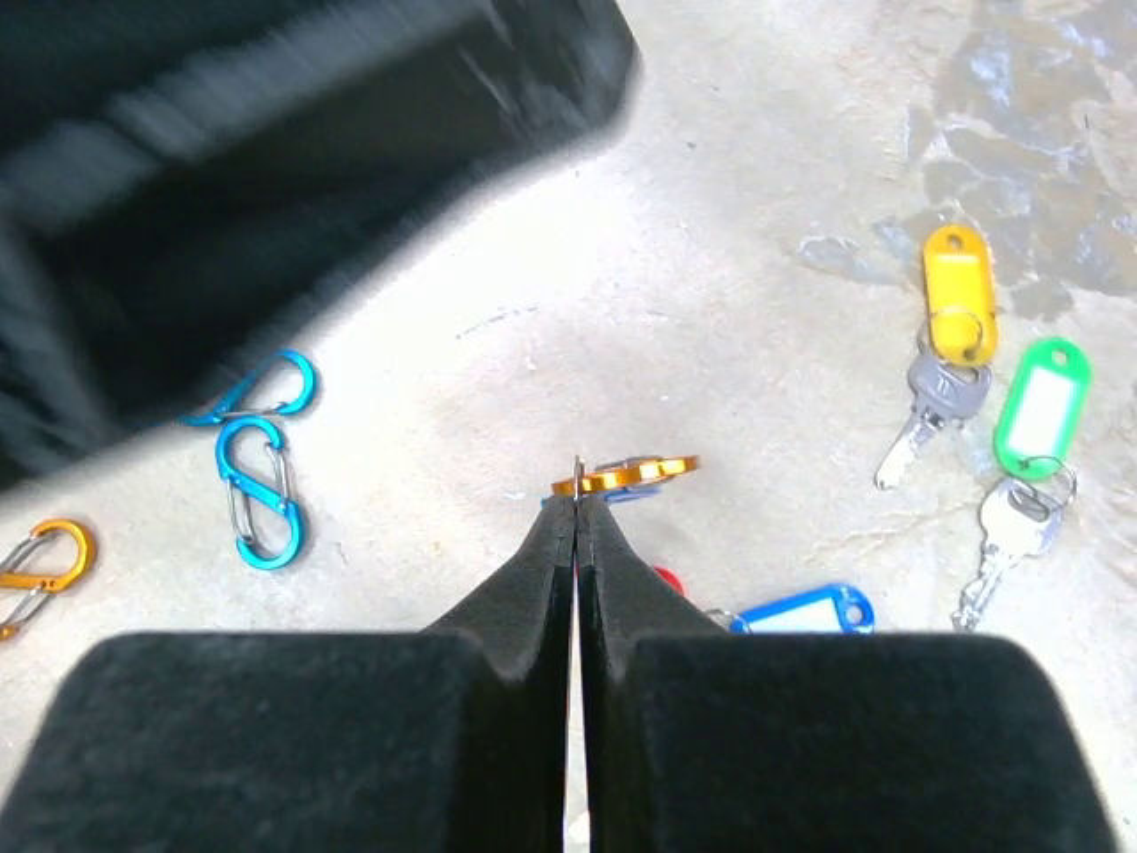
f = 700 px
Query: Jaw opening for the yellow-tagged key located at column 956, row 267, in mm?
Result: 21 mm
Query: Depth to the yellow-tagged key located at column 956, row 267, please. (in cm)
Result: 23.1 cm
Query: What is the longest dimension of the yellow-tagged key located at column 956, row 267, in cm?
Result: 4.9 cm
